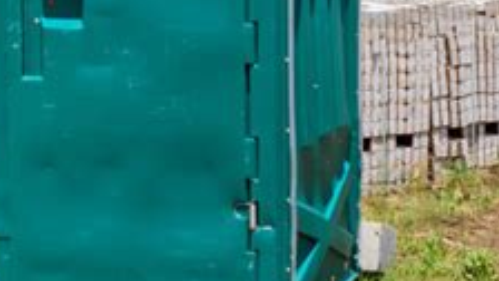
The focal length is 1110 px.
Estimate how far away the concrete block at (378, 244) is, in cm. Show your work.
Opposite edges: (377, 222), (377, 274)
Actual span ≈ 32.3 cm
Span in pixels = 274 - 222 = 52 px
Distance = focal length · actual span / span in pixels = 1110 · 32.3 / 52 = 689.5 cm
